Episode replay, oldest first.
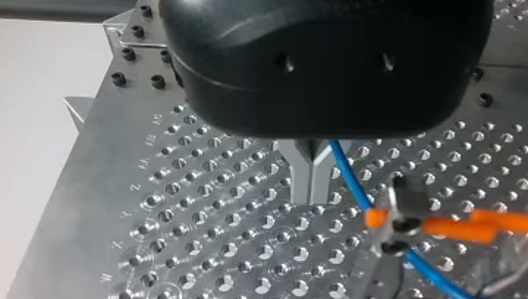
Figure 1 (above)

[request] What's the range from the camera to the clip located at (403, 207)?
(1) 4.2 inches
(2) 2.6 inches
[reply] 2
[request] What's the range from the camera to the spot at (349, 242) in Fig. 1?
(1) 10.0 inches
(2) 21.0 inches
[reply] 1
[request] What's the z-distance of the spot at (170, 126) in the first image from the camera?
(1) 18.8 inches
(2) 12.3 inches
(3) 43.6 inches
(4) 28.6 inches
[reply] 2
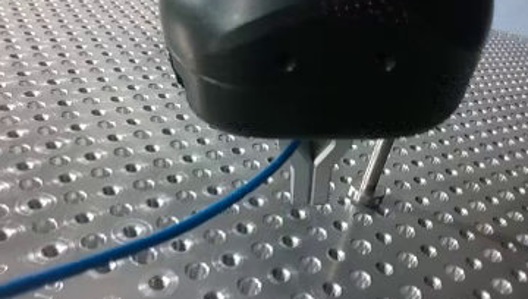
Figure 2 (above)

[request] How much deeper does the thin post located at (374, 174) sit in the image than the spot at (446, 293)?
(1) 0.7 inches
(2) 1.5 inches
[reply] 2
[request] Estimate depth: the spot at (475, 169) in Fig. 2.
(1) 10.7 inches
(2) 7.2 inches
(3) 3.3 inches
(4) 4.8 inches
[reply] 1
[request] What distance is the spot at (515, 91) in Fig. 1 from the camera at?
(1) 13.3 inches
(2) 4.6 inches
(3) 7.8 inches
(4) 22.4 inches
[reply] 1
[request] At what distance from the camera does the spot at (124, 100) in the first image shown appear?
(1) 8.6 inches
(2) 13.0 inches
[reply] 2
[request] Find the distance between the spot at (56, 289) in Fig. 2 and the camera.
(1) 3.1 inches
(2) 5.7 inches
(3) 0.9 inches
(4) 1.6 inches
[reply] 2
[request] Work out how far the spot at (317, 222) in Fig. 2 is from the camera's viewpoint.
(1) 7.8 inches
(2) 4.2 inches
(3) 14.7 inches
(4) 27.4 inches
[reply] 1
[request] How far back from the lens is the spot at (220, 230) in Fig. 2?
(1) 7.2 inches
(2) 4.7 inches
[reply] 1
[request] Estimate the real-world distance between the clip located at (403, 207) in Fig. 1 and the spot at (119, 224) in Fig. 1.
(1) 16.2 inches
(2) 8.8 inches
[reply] 2
